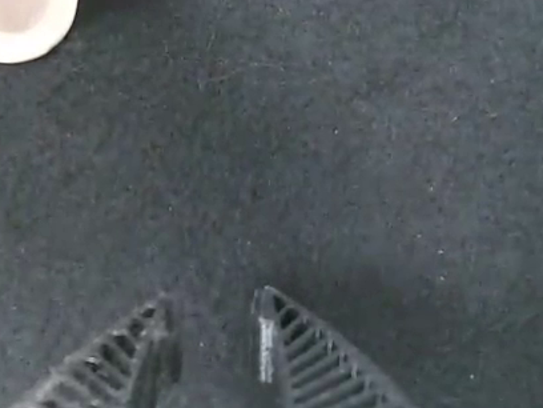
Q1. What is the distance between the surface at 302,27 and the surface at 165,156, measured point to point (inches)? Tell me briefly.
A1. roughly 2.2 in

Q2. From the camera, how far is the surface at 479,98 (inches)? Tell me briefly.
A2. The camera is 7.0 in from the surface at 479,98.

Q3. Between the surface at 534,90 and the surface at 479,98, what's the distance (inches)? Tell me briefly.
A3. Roughly 0.6 in.

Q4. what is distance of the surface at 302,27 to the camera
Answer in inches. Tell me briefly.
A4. Roughly 7.1 in from the viewpoint.

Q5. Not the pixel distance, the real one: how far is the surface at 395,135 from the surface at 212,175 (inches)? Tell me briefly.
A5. I get 2.1 in.

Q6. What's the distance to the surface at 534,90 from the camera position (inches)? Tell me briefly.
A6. It's roughly 7.1 in from the lens.

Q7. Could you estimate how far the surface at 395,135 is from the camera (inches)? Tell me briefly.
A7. About 6.9 in from the camera.

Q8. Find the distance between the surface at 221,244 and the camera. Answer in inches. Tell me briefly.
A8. Roughly 6.4 in from the viewpoint.

